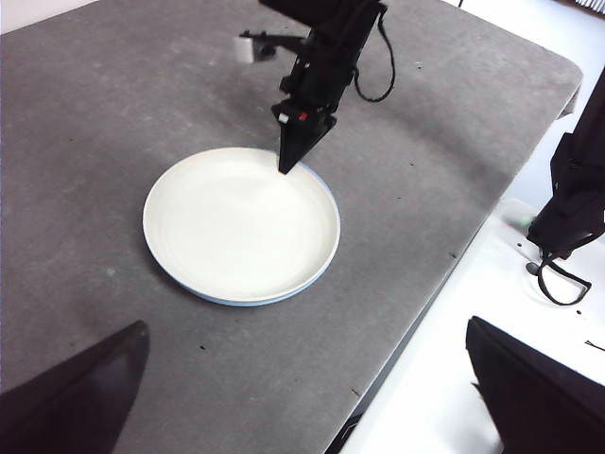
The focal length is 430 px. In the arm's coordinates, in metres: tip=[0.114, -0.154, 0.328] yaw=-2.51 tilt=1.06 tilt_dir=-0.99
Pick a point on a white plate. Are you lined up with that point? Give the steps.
White plate: at (237, 228)
Where the gripper would land if it went straight down: below the picture
Error right in the picture ≈ -0.064 m
Error up in the picture ≈ 0.273 m
Picture right, in the arm's axes = (cos(yaw), sin(yaw)) = (cos(-2.51), sin(-2.51)) = (-0.807, -0.590)
Picture up, in the arm's axes = (-sin(yaw), cos(yaw)) = (0.590, -0.807)
Move = error right * picture right + error up * picture up = -0.064 * (-0.807, -0.590) + 0.273 * (0.590, -0.807) = (0.213, -0.183) m
New position = tip + move = (0.114, -0.154) + (0.213, -0.183) = (0.327, -0.337) m
Length of the move = sqrt(0.213^2 + (-0.183)^2) = 0.281 m
Lined up (within 0.02 m)? 0.281 >= 0.02, so no
